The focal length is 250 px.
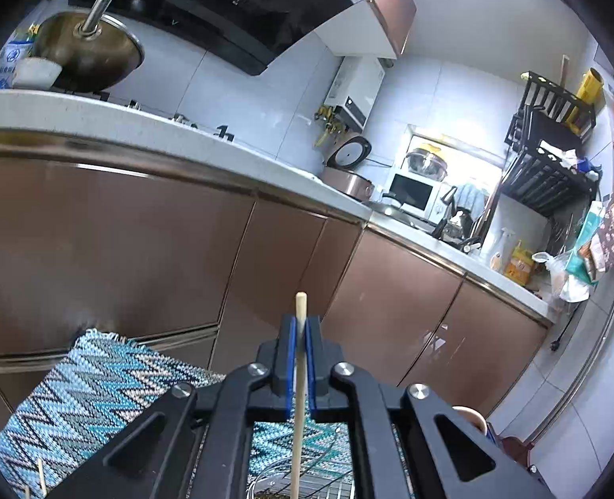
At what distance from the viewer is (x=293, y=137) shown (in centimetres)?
122.5

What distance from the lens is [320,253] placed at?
0.784 meters

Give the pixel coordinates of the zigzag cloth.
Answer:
(86, 395)

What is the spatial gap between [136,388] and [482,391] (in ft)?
3.625

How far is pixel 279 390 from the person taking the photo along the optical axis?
0.231ft

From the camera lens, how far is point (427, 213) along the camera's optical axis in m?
1.290

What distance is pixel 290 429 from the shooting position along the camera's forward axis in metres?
0.280

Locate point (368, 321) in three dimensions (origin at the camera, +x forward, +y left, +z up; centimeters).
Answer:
(95.6, -25.4, -29.5)

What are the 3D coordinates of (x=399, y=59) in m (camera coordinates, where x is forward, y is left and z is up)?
(1.385, -0.733, 1.500)

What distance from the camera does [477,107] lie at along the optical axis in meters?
1.132

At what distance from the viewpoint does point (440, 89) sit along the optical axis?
1253 mm

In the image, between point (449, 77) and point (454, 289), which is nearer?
point (454, 289)

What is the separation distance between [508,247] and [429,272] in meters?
0.698

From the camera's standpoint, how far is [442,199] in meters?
1.047

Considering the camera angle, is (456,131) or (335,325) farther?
(456,131)

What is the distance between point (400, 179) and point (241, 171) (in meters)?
1.269

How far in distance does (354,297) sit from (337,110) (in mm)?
1026

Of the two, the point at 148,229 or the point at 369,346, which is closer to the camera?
the point at 148,229
